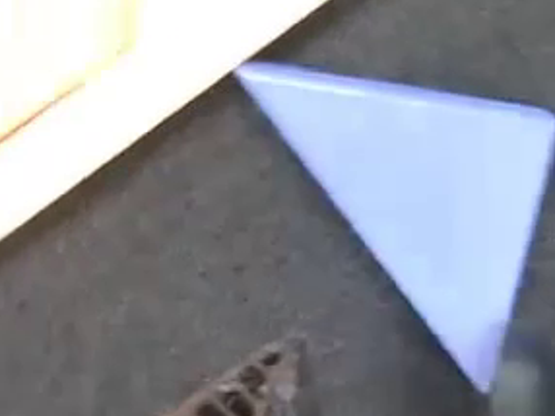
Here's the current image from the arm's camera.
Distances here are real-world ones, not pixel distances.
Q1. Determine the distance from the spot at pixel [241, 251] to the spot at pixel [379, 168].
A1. 2.8 cm

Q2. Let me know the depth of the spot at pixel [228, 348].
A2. 15.3 cm

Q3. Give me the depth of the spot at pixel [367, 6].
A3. 13.4 cm

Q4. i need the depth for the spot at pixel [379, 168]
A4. 13.7 cm

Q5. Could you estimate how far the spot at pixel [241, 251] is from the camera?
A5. 14.7 cm

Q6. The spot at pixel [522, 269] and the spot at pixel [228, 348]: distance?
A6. 5.3 cm

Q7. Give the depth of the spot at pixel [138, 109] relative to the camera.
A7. 13.6 cm

